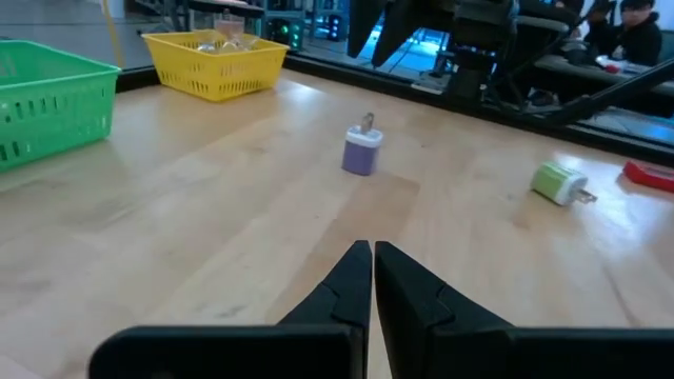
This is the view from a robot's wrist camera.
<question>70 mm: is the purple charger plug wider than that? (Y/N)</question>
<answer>N.</answer>
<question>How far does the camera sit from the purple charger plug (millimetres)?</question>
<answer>290</answer>
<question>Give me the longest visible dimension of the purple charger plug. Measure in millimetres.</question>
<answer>56</answer>
